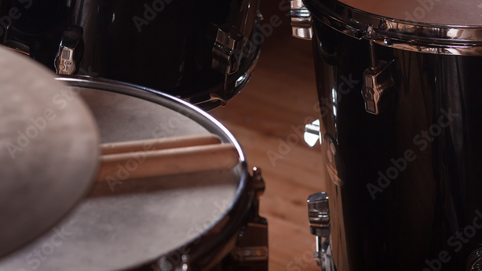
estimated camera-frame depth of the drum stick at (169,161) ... 100 centimeters.
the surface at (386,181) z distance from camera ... 123 centimeters.
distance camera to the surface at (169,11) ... 128 centimeters.
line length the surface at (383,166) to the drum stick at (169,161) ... 32 centimeters.
